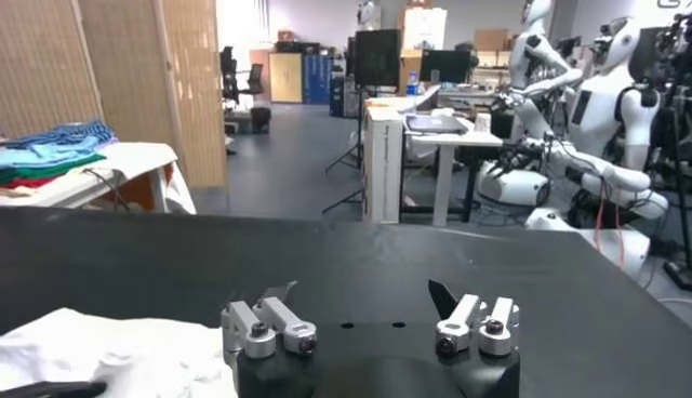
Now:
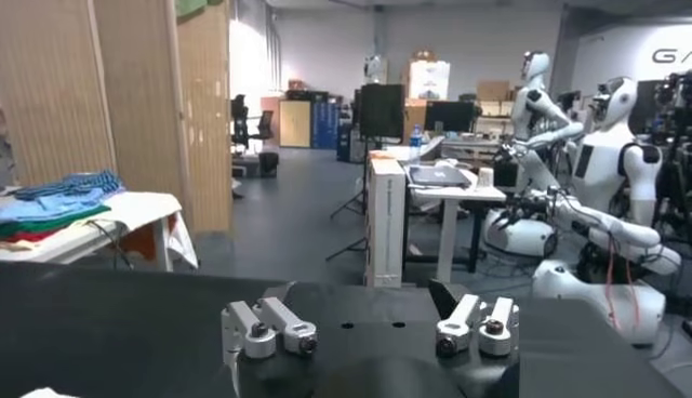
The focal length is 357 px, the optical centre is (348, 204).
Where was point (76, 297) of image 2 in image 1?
[83, 237]
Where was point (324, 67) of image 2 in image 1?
[315, 16]
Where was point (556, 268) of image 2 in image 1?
[548, 215]
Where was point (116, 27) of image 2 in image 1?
out of view
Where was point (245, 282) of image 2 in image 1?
[249, 221]
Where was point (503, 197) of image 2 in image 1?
[499, 143]
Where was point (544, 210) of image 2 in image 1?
[539, 156]
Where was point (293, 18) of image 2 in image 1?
out of view
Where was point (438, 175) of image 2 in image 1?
[435, 123]
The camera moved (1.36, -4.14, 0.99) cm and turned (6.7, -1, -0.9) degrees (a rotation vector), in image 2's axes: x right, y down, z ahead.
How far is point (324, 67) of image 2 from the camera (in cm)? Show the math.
Same point in image 1: (315, 16)
Lens distortion: small
Without the rotation = (315, 16) rotated by (-6.7, 1, 0.9) degrees = (325, 66)
Disparity in x = 325 - 324 = 1 px, too small to triangulate
Depth: about 683.3 cm
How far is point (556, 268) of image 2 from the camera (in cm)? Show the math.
Same point in image 1: (548, 215)
Lens distortion: small
Without the rotation = (548, 215) rotated by (-6.7, 1, 0.9) degrees = (558, 261)
Disparity in y = 261 - 268 = -7 px, too small to triangulate
Depth: about 195.7 cm
